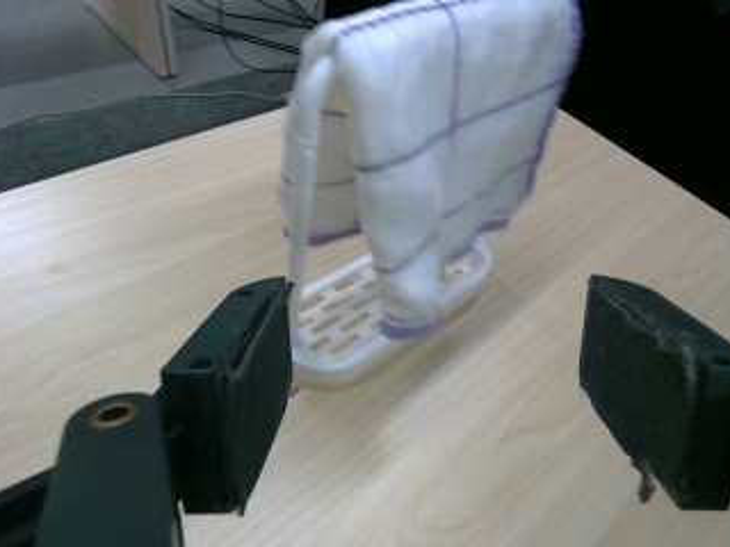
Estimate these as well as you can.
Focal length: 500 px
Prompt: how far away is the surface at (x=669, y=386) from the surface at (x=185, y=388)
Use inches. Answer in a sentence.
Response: As the crow flies, the surface at (x=185, y=388) to the surface at (x=669, y=386) is 2.6 in.

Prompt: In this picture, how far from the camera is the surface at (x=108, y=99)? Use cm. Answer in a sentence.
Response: The distance between the lens and the surface at (x=108, y=99) is 143.1 cm.

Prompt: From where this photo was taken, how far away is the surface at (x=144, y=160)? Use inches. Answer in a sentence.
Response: The surface at (x=144, y=160) has a depth from the camera of 15.4 in.

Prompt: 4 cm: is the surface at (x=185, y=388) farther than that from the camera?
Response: Yes.

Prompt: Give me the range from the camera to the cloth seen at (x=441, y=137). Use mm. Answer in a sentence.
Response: From the viewpoint of this photo, the cloth seen at (x=441, y=137) is 190 mm away.

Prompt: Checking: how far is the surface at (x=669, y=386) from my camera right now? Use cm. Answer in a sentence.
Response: Along the camera's viewing axis, the surface at (x=669, y=386) is 6.5 cm out.

